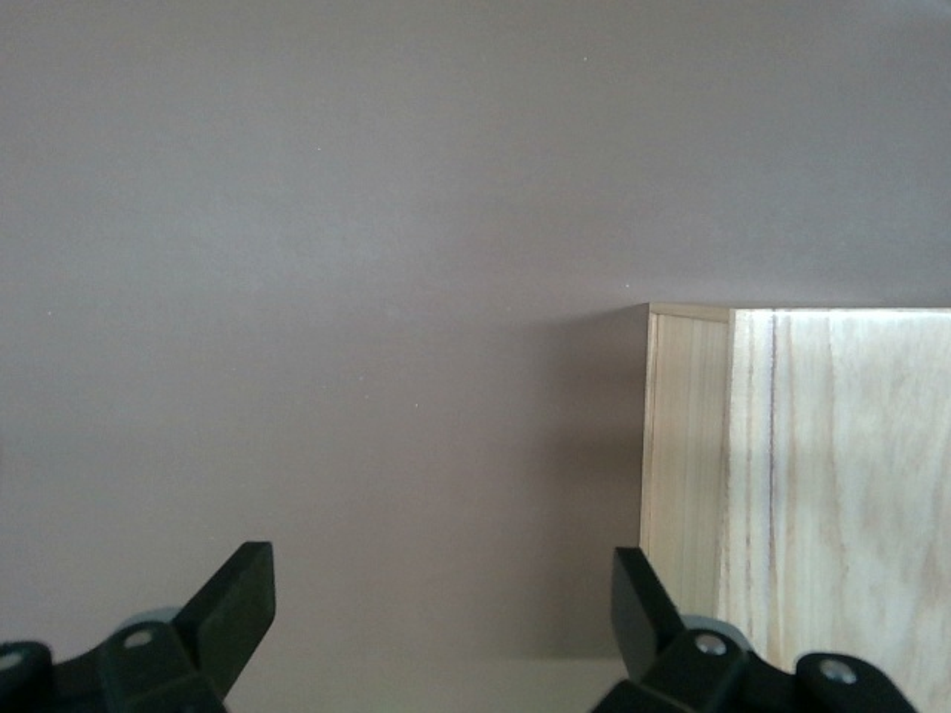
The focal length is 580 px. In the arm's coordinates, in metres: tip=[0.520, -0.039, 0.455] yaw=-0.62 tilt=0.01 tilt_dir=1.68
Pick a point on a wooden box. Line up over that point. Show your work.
Wooden box: pixel (797, 501)
Where the gripper would land: (474, 386)
Error right in the picture: about 0.240 m
Error up in the picture: about -0.063 m
Picture right, in the arm's axes = (cos(yaw), sin(yaw)) = (cos(-0.62), sin(-0.62)) = (0.814, -0.581)
Picture up, in the arm's axes = (-sin(yaw), cos(yaw)) = (0.581, 0.814)
Move = error right * picture right + error up * picture up = 0.240 * (0.814, -0.581) + (-0.063) * (0.581, 0.814) = (0.159, -0.191) m
Target = tip + move = (0.520, -0.039) + (0.159, -0.191) = (0.679, -0.230) m
Length of the move = sqrt(0.159^2 + (-0.191)^2) = 0.249 m
Lined up already (within 0.02 m)? 0.249 >= 0.02, so no
